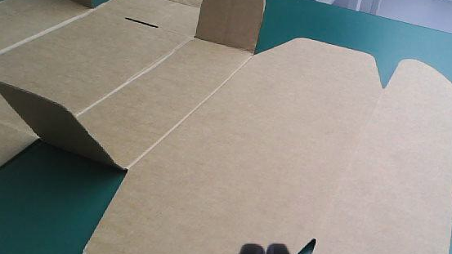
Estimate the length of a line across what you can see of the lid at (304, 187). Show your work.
True size ~ 29.0 cm
Endpoints: (144, 155), (451, 218)
Size in the image = sqrt((451 - 144)**2 + (218 - 155)**2) = 313 px
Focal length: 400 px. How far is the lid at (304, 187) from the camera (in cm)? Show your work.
Depth = focal length * true size / size in the image = 400 * 29.0 / 313 = 37.1 cm
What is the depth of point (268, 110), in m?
0.467
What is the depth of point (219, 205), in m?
0.352
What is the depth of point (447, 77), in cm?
55.8
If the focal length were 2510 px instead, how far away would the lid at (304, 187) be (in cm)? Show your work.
Depth = focal length * true size / size in the image = 2510 * 29.0 / 313 = 232.6 cm
